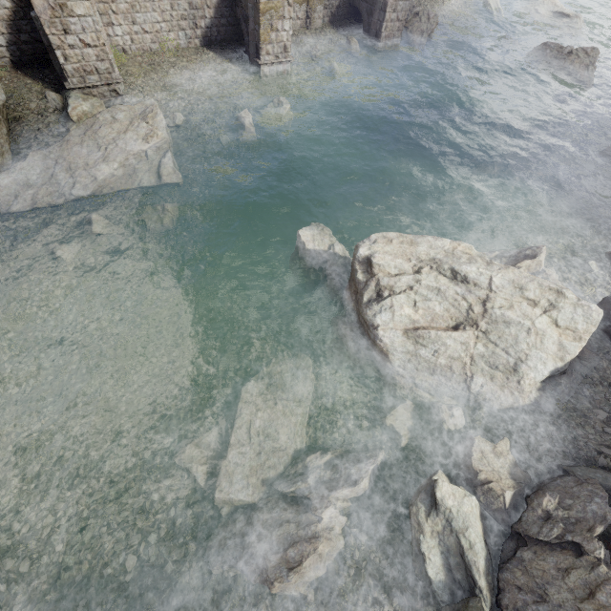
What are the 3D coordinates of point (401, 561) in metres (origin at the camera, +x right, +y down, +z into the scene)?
(2.14, 5.73, 6.83)

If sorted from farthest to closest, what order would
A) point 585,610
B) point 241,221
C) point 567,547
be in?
point 241,221
point 567,547
point 585,610

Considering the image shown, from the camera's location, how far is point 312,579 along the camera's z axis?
679 cm

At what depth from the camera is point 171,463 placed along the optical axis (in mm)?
8430

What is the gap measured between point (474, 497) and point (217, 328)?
8.72 m

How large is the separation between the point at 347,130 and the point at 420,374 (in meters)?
14.9

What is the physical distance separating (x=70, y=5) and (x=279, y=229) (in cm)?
1204

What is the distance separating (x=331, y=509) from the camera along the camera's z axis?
705cm

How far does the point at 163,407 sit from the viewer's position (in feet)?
30.1

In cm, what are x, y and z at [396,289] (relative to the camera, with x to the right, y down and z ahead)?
(257, -44, 862)

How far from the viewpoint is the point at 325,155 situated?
53.6ft

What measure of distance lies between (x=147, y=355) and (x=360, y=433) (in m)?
7.23

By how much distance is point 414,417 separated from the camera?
29.8ft

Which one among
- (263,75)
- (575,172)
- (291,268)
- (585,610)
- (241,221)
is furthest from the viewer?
(263,75)

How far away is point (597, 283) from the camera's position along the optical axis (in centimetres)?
1101

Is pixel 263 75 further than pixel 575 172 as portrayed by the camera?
Yes

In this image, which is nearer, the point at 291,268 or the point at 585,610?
the point at 585,610

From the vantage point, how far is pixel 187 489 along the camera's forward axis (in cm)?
808

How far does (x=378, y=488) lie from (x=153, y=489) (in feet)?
19.3

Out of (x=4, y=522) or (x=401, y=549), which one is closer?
(x=401, y=549)

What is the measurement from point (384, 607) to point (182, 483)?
5.46m

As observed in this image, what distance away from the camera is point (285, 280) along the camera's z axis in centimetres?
1212

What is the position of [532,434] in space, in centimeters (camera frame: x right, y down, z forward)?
(607, 346, 817)
